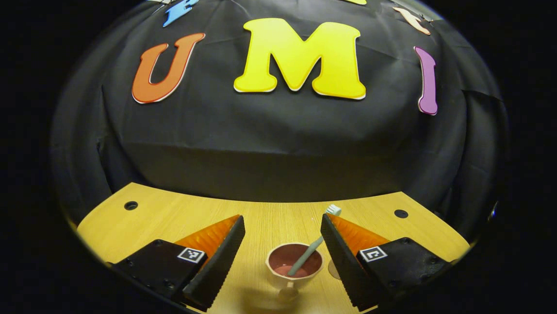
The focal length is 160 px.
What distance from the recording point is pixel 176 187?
401 mm

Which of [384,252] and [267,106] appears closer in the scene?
[384,252]

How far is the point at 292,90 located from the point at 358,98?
0.174 m

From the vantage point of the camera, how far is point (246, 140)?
1.200 feet

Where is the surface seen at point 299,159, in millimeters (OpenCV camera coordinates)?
(52, 6, 387)

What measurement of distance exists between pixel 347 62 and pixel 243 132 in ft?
1.148

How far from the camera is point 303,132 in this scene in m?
0.368

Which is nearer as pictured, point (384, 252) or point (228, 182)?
point (384, 252)

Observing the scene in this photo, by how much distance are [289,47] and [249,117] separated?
23.8 cm

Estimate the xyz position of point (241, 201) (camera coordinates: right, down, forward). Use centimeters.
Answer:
(-10.5, 14.3, 41.6)

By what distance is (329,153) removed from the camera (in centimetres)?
38.5

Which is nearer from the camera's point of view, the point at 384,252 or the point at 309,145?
the point at 384,252

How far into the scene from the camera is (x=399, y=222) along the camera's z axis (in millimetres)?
306

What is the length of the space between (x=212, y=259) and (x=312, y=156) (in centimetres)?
34.9

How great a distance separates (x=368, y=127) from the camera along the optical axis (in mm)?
362

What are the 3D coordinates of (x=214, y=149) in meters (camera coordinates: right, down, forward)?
(-0.160, -0.020, 0.366)

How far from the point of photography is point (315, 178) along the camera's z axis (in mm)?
408

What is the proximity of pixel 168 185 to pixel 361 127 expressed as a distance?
603 millimetres

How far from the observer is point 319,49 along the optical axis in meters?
0.305

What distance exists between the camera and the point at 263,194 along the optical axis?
416 millimetres

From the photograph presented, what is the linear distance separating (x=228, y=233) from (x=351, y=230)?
10.3 cm
